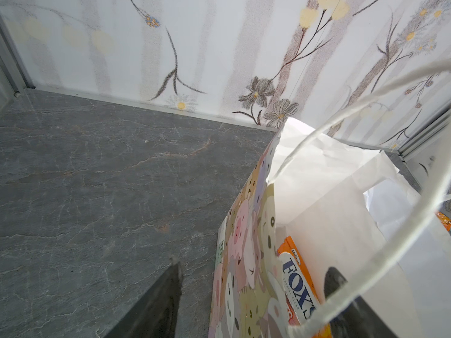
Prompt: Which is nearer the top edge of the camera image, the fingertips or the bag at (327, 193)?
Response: the bag at (327, 193)

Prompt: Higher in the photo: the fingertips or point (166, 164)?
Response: point (166, 164)

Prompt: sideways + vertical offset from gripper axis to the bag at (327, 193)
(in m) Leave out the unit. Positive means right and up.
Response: 0.100, -0.071

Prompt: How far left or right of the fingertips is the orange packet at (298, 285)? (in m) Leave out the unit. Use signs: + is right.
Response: 0.065

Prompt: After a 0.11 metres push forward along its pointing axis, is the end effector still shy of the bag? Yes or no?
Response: yes

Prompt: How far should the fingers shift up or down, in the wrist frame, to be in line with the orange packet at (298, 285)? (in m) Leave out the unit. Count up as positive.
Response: -0.187

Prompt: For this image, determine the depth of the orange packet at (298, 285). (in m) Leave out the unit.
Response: 0.283

